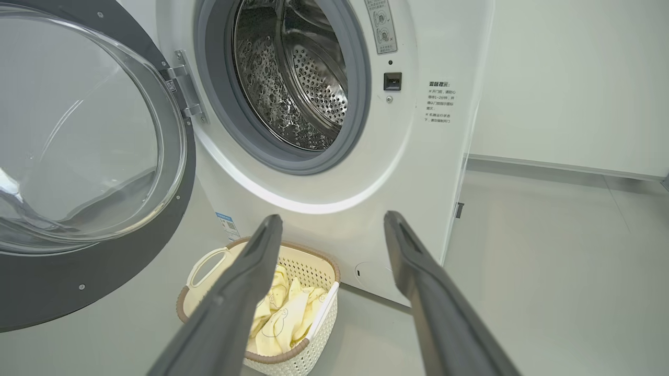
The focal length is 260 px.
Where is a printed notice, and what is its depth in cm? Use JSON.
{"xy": [442, 97], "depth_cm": 28.7}
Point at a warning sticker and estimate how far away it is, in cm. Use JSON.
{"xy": [226, 220], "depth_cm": 68.7}
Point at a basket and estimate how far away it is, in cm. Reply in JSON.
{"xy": [307, 264], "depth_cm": 55.2}
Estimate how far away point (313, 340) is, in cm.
39.6
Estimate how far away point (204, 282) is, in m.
0.517
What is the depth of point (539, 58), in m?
0.693
